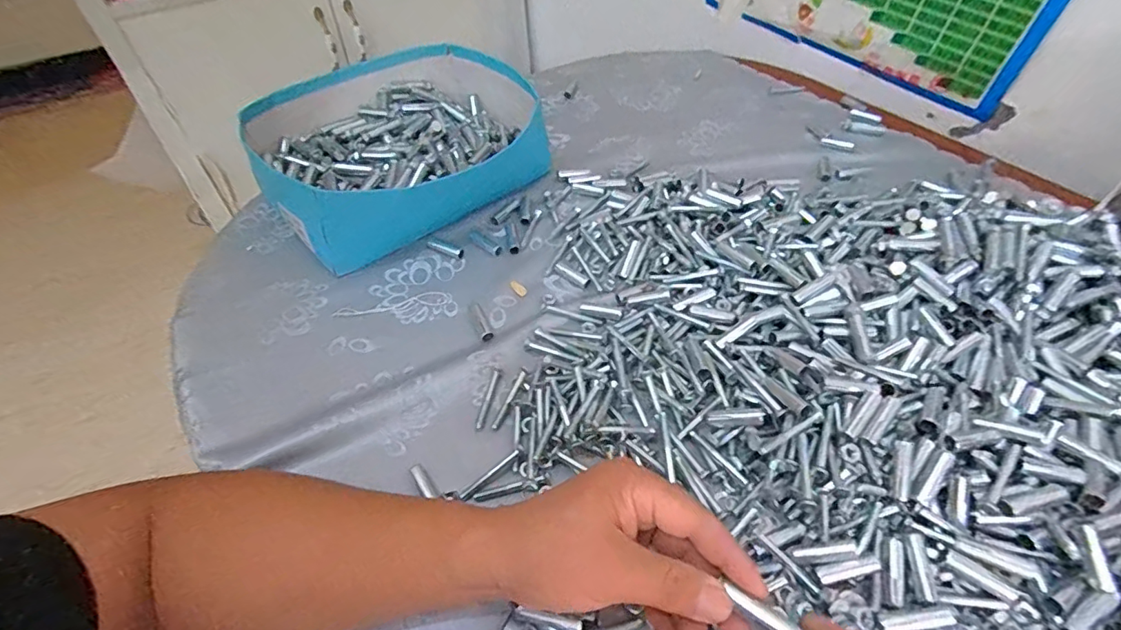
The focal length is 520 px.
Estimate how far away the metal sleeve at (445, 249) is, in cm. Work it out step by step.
Opposite edges: (426, 242), (463, 255)
True size: about 4.0 cm
Size in the image = sqrt((463 - 426)^2 + (255 - 242)^2) = 39 px
Depth = focal length * true size / size in the image = 520 * 4.0 / 39 = 53.3 cm
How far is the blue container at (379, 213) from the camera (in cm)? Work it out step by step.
Opposite edges: (271, 204), (526, 78)
True size: about 32.0 cm
Size in the image = sqrt((526 - 271)^2 + (204 - 78)^2) = 284 px
Depth = focal length * true size / size in the image = 520 * 32.0 / 284 = 58.6 cm
